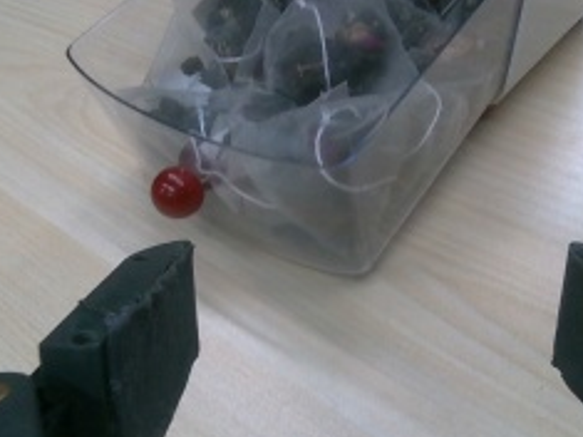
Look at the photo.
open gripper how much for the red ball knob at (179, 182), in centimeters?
1.6 centimeters.
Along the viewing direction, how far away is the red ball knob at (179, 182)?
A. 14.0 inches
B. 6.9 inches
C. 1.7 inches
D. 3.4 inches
B.
